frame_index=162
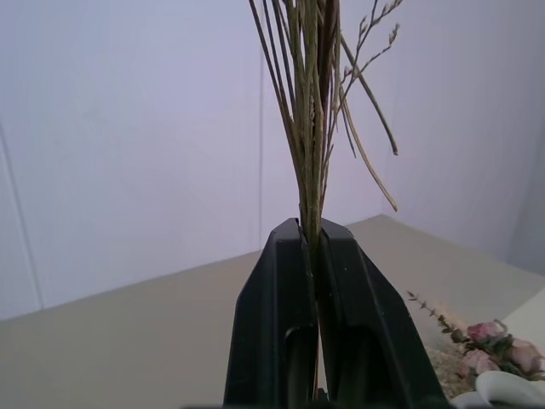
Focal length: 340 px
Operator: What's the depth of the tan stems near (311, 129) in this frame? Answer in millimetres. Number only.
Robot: 81
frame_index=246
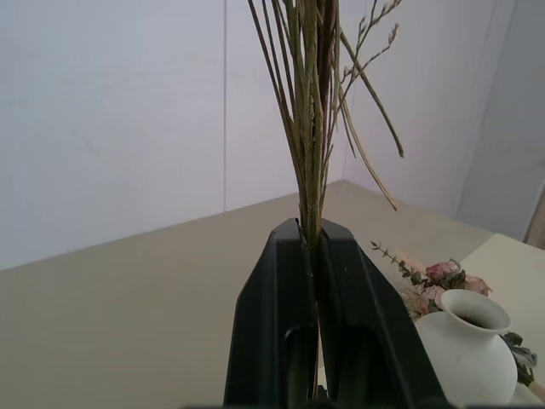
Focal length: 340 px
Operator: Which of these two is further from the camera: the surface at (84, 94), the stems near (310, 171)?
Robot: surface at (84, 94)
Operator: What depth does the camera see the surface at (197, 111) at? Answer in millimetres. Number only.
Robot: 626
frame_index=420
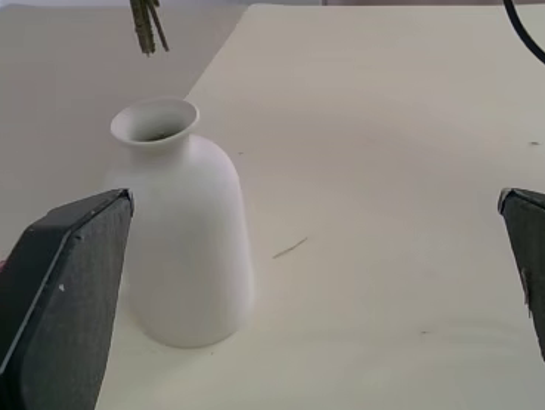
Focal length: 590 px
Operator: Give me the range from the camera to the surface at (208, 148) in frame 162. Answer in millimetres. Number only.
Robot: 621
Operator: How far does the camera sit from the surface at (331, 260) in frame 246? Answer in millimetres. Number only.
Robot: 74
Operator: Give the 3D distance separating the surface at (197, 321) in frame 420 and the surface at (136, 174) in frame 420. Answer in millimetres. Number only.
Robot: 102
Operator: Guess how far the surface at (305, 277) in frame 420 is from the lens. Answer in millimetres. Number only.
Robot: 394
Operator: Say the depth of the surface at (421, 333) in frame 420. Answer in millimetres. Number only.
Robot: 350
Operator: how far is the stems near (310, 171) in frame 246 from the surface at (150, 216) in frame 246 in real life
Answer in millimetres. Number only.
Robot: 600
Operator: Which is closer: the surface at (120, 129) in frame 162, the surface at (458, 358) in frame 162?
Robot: surface at (458, 358) in frame 162
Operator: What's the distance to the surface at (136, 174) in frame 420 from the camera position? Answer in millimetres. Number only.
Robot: 290
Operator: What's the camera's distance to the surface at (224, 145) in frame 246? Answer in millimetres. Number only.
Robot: 691
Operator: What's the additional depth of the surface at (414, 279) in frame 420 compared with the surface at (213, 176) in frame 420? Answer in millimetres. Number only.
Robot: 77
